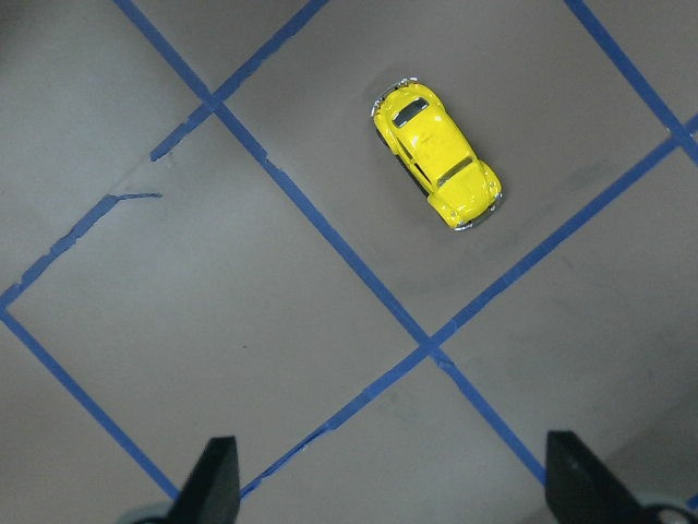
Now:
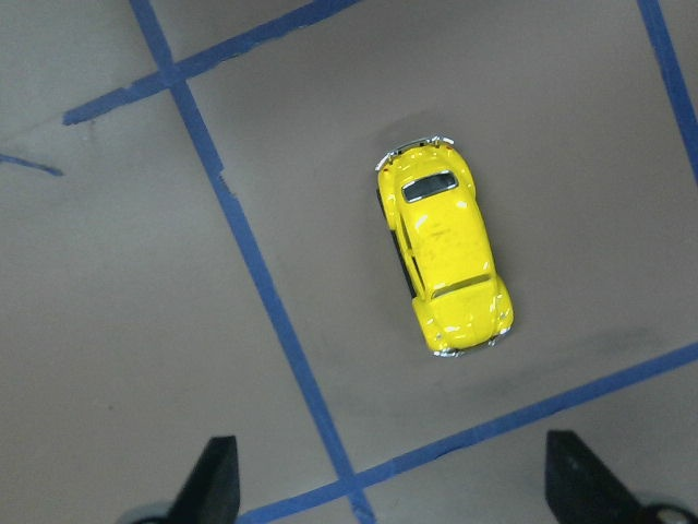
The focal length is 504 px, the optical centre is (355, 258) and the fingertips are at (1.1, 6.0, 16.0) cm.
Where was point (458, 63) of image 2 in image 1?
[402, 24]
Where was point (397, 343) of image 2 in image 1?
[426, 233]
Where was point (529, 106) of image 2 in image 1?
[461, 35]
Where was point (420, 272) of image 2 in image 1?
[423, 171]
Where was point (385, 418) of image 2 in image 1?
[437, 289]
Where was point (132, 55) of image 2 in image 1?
[182, 98]
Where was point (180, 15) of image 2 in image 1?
[205, 60]
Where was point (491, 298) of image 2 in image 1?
[479, 175]
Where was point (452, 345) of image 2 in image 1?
[465, 219]
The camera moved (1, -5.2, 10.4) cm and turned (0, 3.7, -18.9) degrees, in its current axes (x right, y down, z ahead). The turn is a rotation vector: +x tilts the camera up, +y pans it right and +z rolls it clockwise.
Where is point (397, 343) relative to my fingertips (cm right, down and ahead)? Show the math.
In image 1: (426, 233)
Lens distortion: small
With the camera's turn undone = (426, 233) rotated by (0, -3.7, 18.9) degrees = (398, 252)
Parallax in y = 252 − 343 = -91 px
Pixels from centre = 252 − 258 = -6 px
Depth = (focal length × move down − pixels from centre × move ahead) / parallax = (504 × (-5.2) − (-6) × 10.4) / (-91) = (-2620.8 − (-62.4)) / (-91) = -2558.4 / (-91) = 28.1 cm
Right of the camera = (x − centre x) × depth / focal length = (397 − 355) × 28.1 / 504 = 2.3 cm
Down from the camera = (y − centre y) × depth / focal length = (343 − 258) × 28.1 / 504 = 4.7 cm
From the fingertips = (right, down, depth) − fingertips = (2.3, 4.7, 28.1) − (1.1, 6.0, 16.0) = (1.2, -1.3, 12.1) cm
Between the fingers? no
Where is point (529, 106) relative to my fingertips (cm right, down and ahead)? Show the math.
In image 1: (461, 35)
Lens distortion: small
With the camera's turn undone = (461, 35) rotated by (0, -3.7, 18.9) degrees = (493, 79)
Parallax in x = 493 − 529 = -36 px
Pixels from centre = 493 − 355 = 138 px
Depth = (focal length × move right − pixels from centre × move ahead) / parallax = (504 × 1 − 138 × 10.4) / (-36) = (504 − 1435.2) / (-36) = -931.2 / (-36) = 25.9 cm
Right of the camera = (x − centre x) × depth / focal length = (529 − 355) × 25.9 / 504 = 8.9 cm
Down from the camera = (y − centre y) × depth / focal length = (106 − 258) × 25.9 / 504 = -7.8 cm
From the fingertips = (right, down, depth) − fingertips = (8.9, -7.8, 25.9) − (1.1, 6.0, 16.0) = (7.8, -13.8, 9.9) cm
Between the fingers? no
